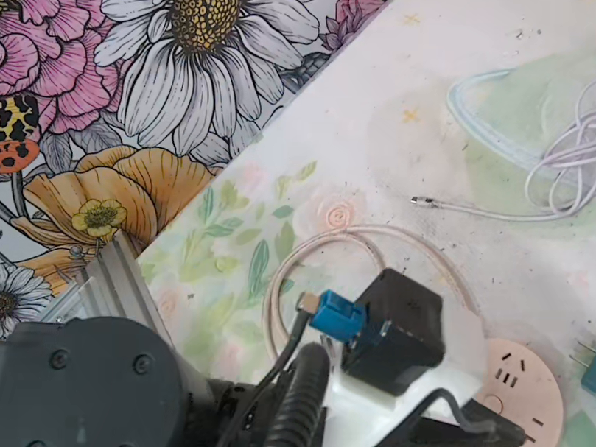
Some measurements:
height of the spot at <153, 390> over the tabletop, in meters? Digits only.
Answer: 0.30
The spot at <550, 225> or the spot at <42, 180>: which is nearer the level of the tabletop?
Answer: spot at <550, 225>
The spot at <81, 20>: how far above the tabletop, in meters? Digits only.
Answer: 0.20
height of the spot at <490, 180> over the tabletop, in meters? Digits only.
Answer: 0.00
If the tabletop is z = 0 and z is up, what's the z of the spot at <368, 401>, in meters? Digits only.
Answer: 0.26
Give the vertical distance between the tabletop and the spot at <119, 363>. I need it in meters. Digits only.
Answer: 0.31
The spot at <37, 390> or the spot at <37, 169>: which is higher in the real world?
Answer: spot at <37, 390>
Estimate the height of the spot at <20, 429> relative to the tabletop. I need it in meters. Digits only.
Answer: 0.32
